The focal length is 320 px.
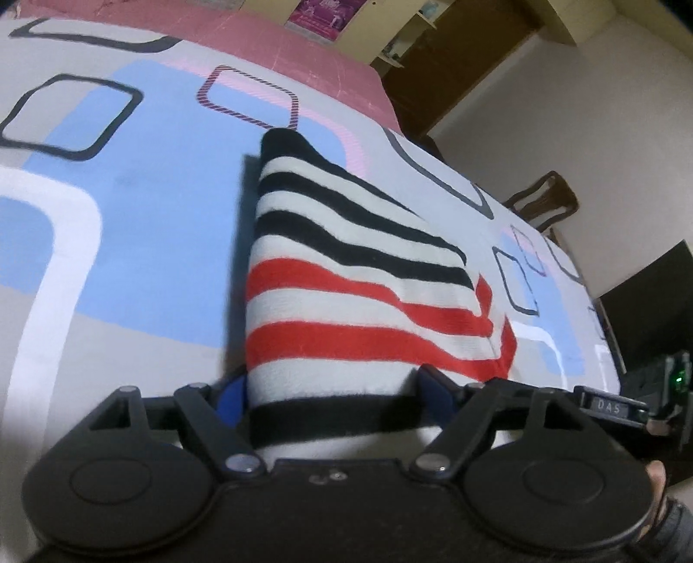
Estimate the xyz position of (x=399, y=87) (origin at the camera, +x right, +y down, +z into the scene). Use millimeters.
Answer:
(590, -2001, 2618)

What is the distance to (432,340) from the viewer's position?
187 mm

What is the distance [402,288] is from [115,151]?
21.4 cm

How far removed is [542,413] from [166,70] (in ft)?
1.229

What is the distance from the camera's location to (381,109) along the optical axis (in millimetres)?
1241

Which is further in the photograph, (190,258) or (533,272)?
(533,272)

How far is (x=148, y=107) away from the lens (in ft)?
0.634

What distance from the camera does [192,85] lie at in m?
0.237

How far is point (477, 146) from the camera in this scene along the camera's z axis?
266.7 cm

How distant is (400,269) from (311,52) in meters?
1.542

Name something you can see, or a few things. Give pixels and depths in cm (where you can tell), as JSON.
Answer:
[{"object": "dark screen", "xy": [641, 312]}, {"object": "pink bedspread", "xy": [303, 48], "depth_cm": 121.1}, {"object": "folded sweater", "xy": [347, 277], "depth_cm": 17.7}, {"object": "wooden chair", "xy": [546, 204], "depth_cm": 198.7}, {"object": "patterned bed sheet", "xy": [130, 243], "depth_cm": 14.2}]

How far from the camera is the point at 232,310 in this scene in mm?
161

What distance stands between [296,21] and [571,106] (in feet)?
7.419

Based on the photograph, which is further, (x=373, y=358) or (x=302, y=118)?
(x=302, y=118)

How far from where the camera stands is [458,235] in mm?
382

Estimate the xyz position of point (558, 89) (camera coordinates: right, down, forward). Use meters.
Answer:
(1.935, -1.804, 1.896)

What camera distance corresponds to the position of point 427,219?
1.144ft

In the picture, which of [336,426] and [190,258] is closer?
[336,426]
